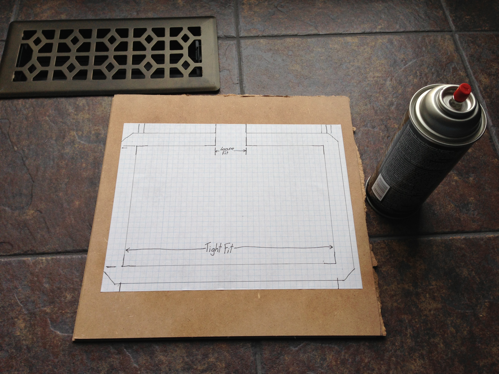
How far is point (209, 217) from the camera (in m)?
0.558
